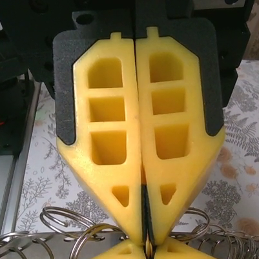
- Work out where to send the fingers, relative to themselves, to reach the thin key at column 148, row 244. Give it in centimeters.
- 0.1 centimetres left / 1.1 centimetres up / 0.8 centimetres back.
